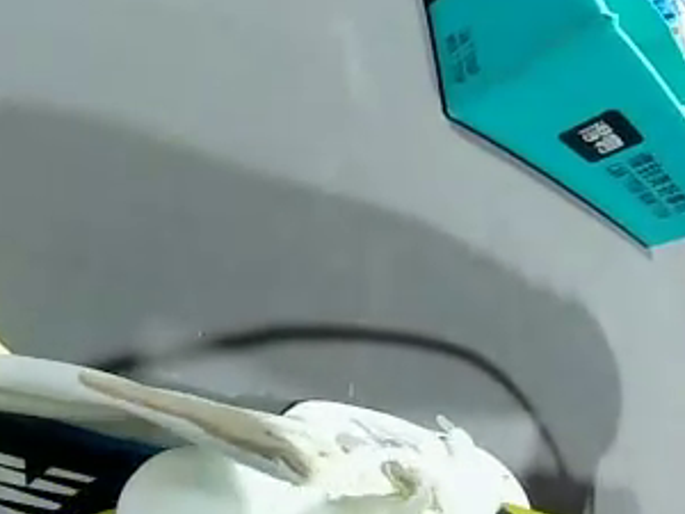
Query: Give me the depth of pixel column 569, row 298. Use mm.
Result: 362 mm
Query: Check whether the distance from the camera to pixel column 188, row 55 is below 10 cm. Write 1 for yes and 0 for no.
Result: 0
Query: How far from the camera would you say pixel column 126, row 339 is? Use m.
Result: 0.173 m
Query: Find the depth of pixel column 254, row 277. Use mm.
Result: 212 mm
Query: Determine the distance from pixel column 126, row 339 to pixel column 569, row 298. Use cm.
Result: 32.8 cm
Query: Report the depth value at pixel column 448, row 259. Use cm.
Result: 28.7 cm
